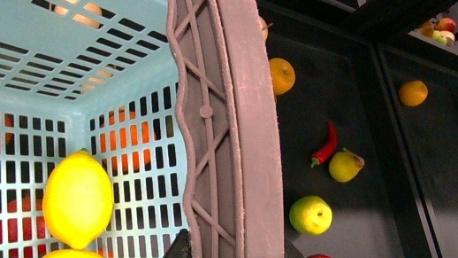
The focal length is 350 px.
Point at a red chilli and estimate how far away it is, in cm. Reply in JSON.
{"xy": [319, 156], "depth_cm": 81.9}
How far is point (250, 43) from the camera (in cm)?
8.5
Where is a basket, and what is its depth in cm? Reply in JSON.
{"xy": [34, 73], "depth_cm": 30.2}
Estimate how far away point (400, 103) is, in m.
1.06
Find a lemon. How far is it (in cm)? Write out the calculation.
Location: (78, 197)
Edges: (49, 229), (105, 172)
Size in pixels = sqrt((105 - 49)^2 + (229 - 172)^2) = 80 px
Actual size: about 7.0 cm
Distance = focal length * actual size / size in pixels = 350 * 7.0 / 80 = 30.6 cm
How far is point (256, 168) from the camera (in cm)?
8.0
